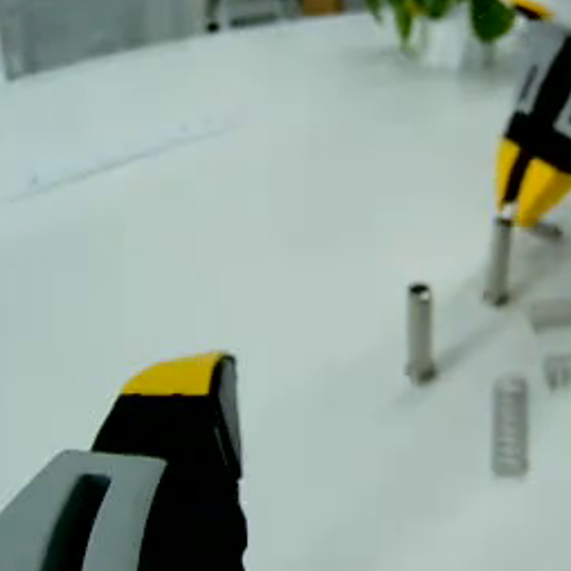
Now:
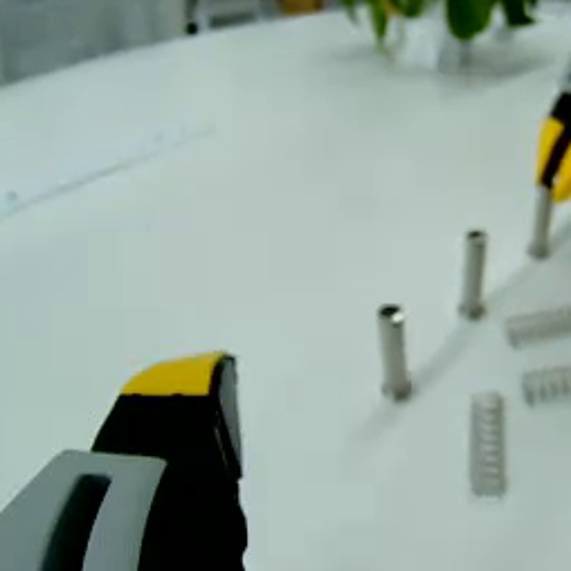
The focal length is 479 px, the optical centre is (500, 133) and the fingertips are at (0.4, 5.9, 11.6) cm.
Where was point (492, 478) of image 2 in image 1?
[512, 461]
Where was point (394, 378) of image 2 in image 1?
[419, 358]
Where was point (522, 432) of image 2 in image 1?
[544, 416]
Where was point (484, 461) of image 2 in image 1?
[505, 444]
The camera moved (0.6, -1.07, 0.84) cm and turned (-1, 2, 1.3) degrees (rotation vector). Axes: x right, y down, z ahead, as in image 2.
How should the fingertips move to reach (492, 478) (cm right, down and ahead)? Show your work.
Same point in image 1: (512, 461)
Lens distortion: too large to triangulate
Depth: about 17.3 cm
Right of the camera: about -0.4 cm
Down from the camera: about 15.4 cm
From the fingertips = (right, down, depth) - fingertips = (-0.4, 15.4, 17.3) - (0.4, 5.9, 11.6) = (-0.8, 9.5, 5.7) cm
Between the fingers? no
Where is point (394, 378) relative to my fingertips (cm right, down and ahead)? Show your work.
Same point in image 1: (419, 358)
Lens distortion: too large to triangulate
Depth: about 20.6 cm
Right of the camera: about -5.1 cm
Down from the camera: about 11.9 cm
From the fingertips = (right, down, depth) - fingertips = (-5.1, 11.9, 20.6) - (0.4, 5.9, 11.6) = (-5.5, 6.0, 9.0) cm
Between the fingers? no
